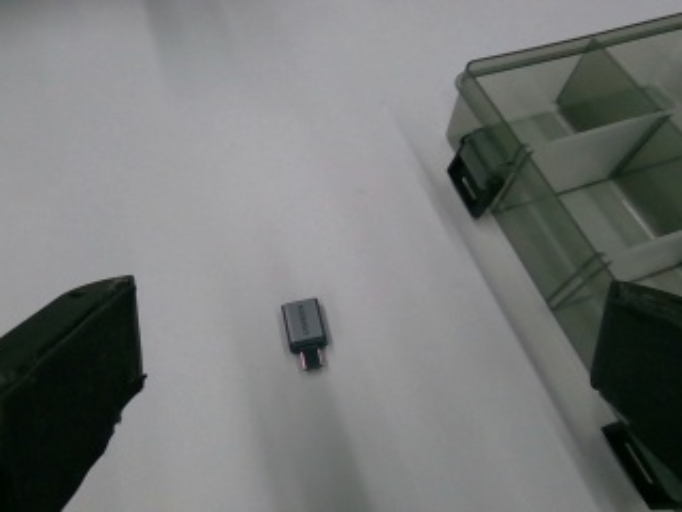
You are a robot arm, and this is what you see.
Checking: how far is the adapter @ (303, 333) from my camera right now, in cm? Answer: Around 17.2 cm.
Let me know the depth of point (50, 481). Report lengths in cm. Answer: I'd estimate 5.8 cm.
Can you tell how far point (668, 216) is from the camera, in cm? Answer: Its depth is about 19.8 cm.
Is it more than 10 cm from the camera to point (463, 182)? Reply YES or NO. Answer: YES
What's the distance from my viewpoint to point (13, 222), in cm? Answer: About 20.0 cm from the camera.
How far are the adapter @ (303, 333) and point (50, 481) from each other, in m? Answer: About 0.116 m apart.
